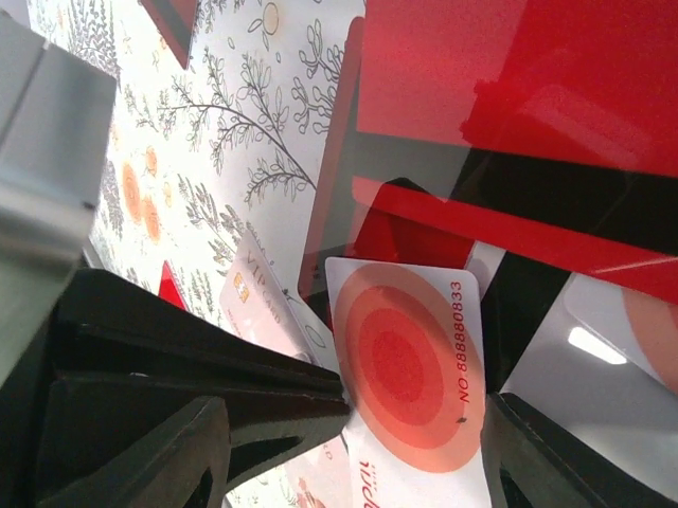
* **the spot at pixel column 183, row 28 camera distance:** 18.9 cm.
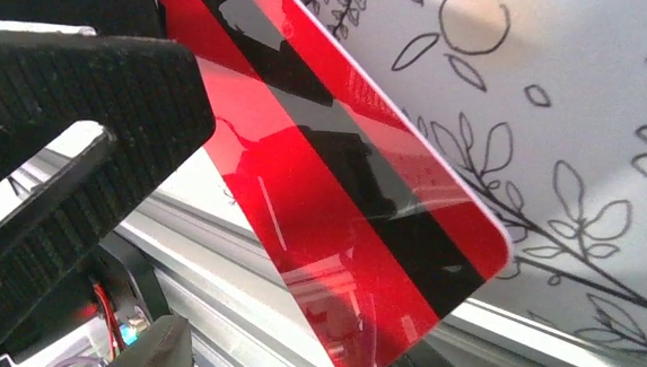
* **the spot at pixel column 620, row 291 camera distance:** 6.3 cm.
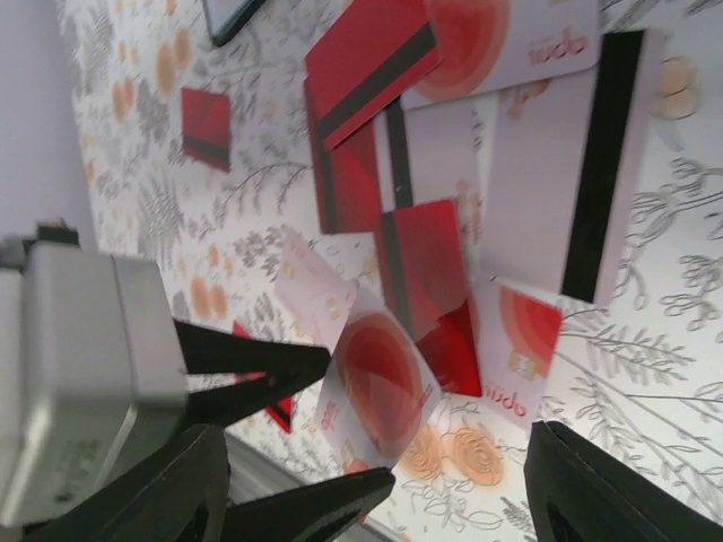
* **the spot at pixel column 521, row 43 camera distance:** 16.7 cm.
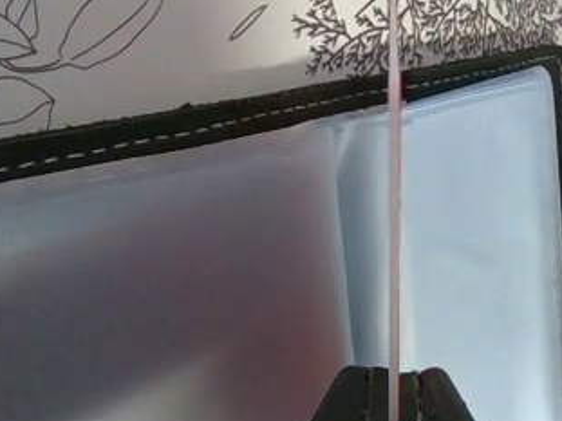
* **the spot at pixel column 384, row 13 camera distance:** 14.1 cm.
